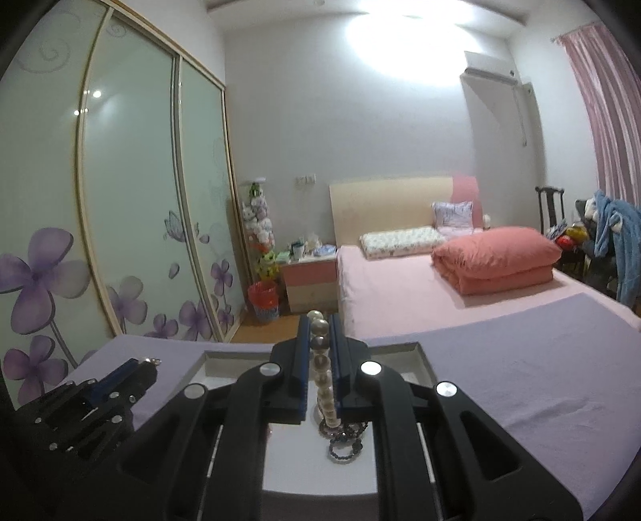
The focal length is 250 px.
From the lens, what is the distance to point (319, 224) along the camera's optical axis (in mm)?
2196

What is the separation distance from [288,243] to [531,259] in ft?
6.297

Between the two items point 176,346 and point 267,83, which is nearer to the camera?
point 176,346

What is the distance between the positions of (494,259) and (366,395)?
1191 mm

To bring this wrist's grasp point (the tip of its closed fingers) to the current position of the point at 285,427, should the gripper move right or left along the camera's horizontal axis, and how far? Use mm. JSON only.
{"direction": "left", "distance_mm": 40}

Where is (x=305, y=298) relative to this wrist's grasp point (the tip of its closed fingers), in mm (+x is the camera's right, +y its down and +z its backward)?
(-117, 268, -1888)

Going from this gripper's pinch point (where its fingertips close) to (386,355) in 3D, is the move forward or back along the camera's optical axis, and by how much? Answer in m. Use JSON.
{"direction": "forward", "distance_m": 0.178}

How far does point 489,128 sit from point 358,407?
9.310ft

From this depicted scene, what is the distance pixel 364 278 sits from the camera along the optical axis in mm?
1437

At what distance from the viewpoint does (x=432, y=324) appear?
88.3 centimetres

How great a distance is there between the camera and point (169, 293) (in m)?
1.162

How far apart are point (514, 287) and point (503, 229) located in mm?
372

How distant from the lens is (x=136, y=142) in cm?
88.6

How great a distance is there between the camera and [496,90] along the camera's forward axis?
1666 mm

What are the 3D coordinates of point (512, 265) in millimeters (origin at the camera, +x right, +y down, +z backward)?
(924, 18, -916)

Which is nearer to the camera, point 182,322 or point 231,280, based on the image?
point 182,322

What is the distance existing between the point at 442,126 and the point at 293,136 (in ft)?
4.670

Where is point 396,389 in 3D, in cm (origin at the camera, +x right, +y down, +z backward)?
(2.3, 3.9, -6.5)

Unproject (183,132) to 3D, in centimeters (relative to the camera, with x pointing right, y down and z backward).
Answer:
(-91.0, -86.4, -129.7)

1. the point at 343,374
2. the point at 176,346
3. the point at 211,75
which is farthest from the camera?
the point at 211,75

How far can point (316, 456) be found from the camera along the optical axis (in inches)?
7.35

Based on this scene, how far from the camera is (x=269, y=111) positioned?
194.7cm

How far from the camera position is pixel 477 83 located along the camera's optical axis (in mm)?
1677

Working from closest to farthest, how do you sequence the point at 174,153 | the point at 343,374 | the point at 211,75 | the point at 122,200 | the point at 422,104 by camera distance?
1. the point at 343,374
2. the point at 122,200
3. the point at 174,153
4. the point at 211,75
5. the point at 422,104

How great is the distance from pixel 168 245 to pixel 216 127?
123.1 centimetres

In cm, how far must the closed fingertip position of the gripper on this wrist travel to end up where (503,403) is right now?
25.4

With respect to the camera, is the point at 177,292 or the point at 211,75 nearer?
the point at 177,292
